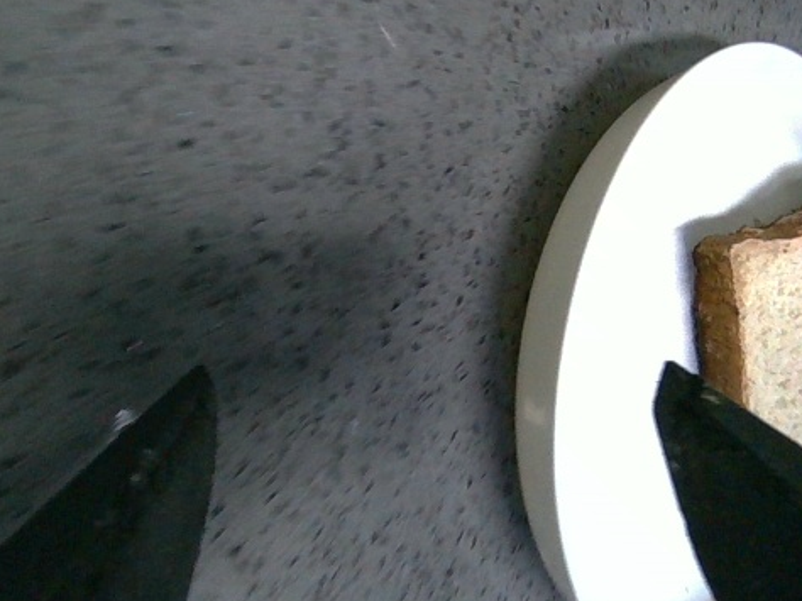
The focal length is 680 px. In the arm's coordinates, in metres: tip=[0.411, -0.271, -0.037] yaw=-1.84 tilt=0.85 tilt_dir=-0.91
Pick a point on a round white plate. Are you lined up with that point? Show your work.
Round white plate: at (747, 136)
Going straight down, the gripper lands at: (309, 375)
Offset right in the image ≈ 0.152 m
Offset up in the image ≈ 0.076 m
Image right, in the arm's axes = (cos(yaw), sin(yaw)) = (cos(-1.84), sin(-1.84)) = (-0.266, -0.964)
Image up, in the arm's axes = (-sin(yaw), cos(yaw)) = (0.964, -0.266)
Move = offset right · image right + offset up · image up = 0.152 · (-0.266, -0.964) + 0.076 · (0.964, -0.266) = (0.033, -0.167) m
Goal = tip + move = (0.411, -0.271) + (0.033, -0.167) = (0.444, -0.438) m
Distance to move = √(0.033² + (-0.167)²) = 0.170 m
Lined up (within 0.02 m)? 0.170 ≥ 0.02, so no
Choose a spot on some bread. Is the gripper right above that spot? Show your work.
Bread: at (799, 295)
Going straight down, the gripper lands at: (309, 375)
Offset right in the image ≈ 0.152 m
Offset up in the image ≈ 0.024 m
Image right, in the arm's axes = (cos(yaw), sin(yaw)) = (cos(-1.84), sin(-1.84)) = (-0.266, -0.964)
Image up, in the arm's axes = (-sin(yaw), cos(yaw)) = (0.964, -0.266)
Move = offset right · image right + offset up · image up = 0.152 · (-0.266, -0.964) + 0.024 · (0.964, -0.266) = (-0.017, -0.153) m
Goal = tip + move = (0.411, -0.271) + (-0.017, -0.153) = (0.394, -0.424) m
Distance to move = √((-0.017)² + (-0.153)²) = 0.154 m
Lined up (within 0.02 m)? 0.154 ≥ 0.02, so no
